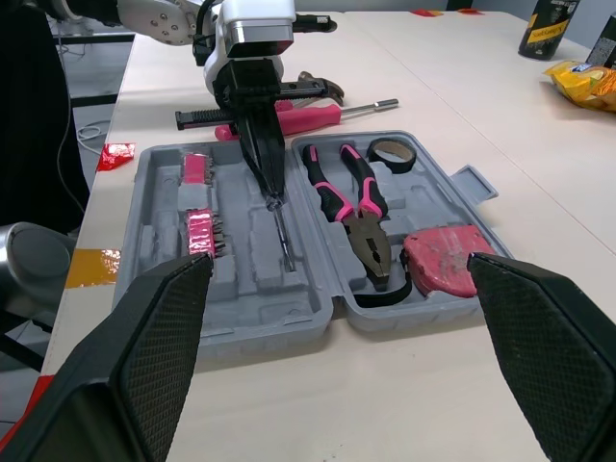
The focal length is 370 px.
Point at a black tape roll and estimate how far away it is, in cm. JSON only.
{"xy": [397, 148], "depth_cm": 35.0}
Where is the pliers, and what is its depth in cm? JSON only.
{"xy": [369, 241], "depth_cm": 25.6}
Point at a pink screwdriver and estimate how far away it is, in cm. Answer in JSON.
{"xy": [295, 120], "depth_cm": 38.1}
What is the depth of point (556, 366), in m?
0.067
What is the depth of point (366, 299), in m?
0.229
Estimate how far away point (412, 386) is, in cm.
20.2
